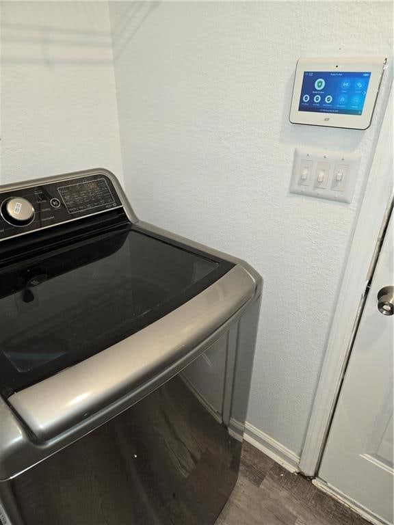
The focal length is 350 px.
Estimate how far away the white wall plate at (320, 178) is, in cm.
90.2
